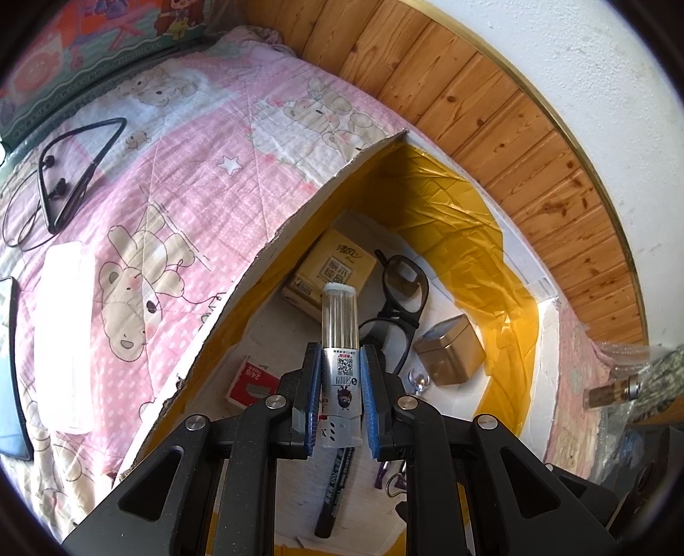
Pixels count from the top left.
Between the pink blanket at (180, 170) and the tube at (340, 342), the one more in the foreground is the tube.
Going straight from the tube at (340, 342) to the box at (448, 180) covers 159 mm.
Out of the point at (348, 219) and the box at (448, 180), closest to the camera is the box at (448, 180).
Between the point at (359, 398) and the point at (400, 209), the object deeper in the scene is the point at (400, 209).
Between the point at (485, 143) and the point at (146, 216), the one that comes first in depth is the point at (146, 216).
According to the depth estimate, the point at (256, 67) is 317 mm from the camera.
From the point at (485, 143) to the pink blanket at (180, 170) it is 476 mm.
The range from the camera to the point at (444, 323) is 251 mm.
